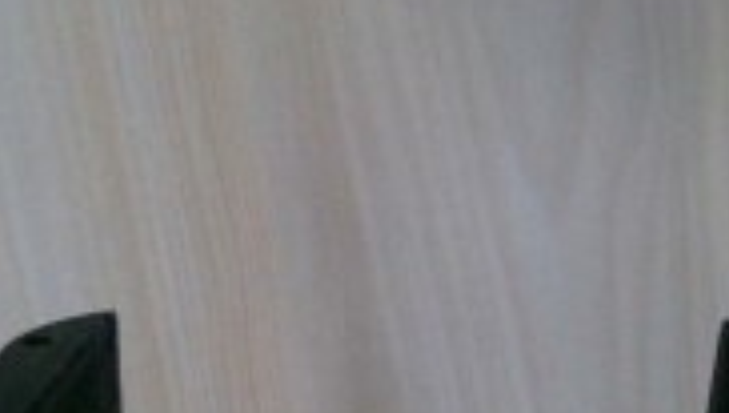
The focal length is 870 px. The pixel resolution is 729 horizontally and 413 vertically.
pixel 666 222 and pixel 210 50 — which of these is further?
pixel 666 222

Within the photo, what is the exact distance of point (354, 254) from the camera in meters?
0.215

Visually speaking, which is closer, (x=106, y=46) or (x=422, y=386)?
(x=106, y=46)

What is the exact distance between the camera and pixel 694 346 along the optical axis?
235 mm

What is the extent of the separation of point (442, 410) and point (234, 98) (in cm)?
9.4

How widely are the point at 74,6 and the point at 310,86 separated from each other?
56 millimetres

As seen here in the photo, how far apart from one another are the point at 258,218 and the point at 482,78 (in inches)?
2.53

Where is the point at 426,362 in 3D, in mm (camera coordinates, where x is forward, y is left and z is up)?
(220, -16, -40)

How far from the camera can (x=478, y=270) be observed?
22.1 centimetres

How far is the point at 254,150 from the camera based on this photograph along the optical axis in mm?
208

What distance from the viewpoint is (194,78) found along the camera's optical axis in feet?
0.671

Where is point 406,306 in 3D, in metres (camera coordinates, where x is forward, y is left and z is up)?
(0.218, -0.010, -0.025)

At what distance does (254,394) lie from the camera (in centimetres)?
21.2

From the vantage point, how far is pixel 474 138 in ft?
0.718

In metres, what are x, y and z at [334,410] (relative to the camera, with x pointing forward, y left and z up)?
(0.217, 0.008, -0.052)

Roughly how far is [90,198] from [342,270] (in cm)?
6.2

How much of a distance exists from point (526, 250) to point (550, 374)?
0.111 feet

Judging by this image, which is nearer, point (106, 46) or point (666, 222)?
point (106, 46)

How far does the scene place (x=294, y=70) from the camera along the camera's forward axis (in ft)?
0.686

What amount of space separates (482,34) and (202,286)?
9.1 centimetres

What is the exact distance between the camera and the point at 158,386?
0.207 metres
